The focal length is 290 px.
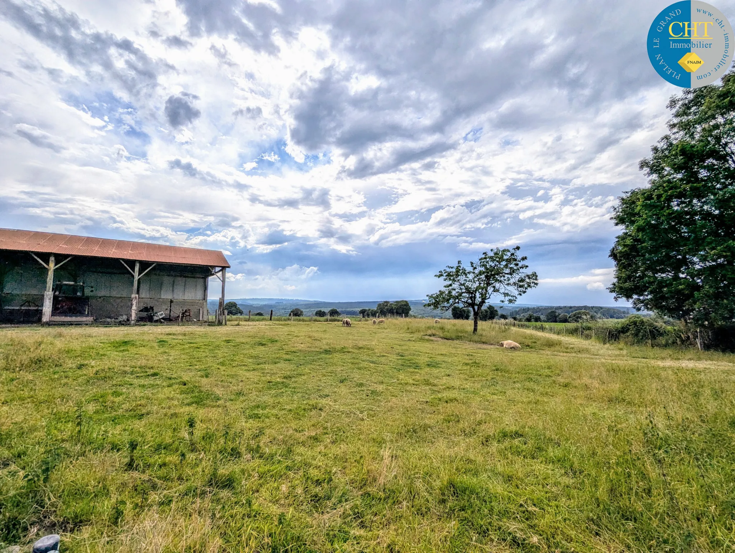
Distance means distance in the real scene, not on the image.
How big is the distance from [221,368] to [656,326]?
2815cm

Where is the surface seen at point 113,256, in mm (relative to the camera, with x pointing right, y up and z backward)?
(-17758, 1366, -20297)

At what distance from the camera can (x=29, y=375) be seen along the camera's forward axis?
6.77 meters

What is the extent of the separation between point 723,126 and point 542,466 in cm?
2273

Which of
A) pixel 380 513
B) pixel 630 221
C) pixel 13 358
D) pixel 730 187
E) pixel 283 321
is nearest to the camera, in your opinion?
pixel 380 513

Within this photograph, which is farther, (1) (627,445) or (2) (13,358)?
(2) (13,358)

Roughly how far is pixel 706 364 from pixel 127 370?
70.5 feet

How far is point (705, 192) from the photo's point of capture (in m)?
15.7

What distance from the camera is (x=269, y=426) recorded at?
5234 mm

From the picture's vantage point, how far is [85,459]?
371 centimetres

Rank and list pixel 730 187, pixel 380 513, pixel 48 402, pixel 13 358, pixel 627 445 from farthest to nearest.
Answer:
pixel 730 187
pixel 13 358
pixel 48 402
pixel 627 445
pixel 380 513

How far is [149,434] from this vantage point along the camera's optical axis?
4570mm

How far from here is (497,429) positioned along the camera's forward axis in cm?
523

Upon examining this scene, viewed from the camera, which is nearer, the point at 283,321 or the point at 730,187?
the point at 730,187

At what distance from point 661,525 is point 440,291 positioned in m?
22.5

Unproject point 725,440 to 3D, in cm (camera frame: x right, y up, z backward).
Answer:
(560, -257, -454)

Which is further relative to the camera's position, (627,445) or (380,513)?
(627,445)

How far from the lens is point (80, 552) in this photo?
2.45 m

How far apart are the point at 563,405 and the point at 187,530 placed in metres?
7.17

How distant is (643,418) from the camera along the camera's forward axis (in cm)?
523

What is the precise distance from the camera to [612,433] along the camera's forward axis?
466 centimetres

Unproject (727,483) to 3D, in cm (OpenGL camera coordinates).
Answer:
(430, -247, -347)

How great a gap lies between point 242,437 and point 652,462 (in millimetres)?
5780
